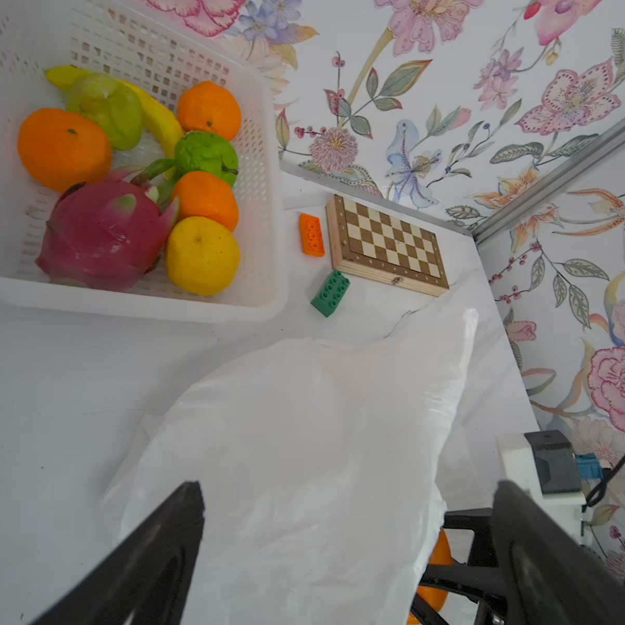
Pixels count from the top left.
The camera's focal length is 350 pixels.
If the arm picks up objects in order from the left of the image to the right, which does it grab first, the green brick near [329, 293] or the magenta dragon fruit near [103, 232]?
the magenta dragon fruit
In the image, which direction should the magenta dragon fruit near [103, 232] be nudged to increase its distance from the green brick near [329, 293], right or left?
left
Lowering the maximum range of a depth filter until one of the green brick near [329, 293] or the magenta dragon fruit near [103, 232] is dropped, which goes first?
the green brick
